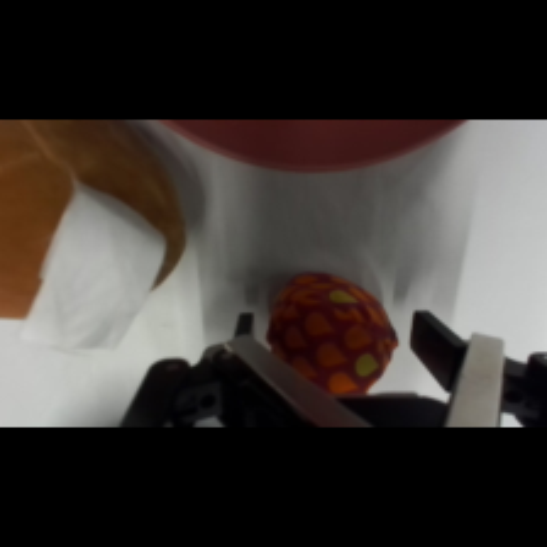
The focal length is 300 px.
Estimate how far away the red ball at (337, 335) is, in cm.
12.8
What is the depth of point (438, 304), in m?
0.172
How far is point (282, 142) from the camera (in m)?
0.103
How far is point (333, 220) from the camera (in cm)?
15.6
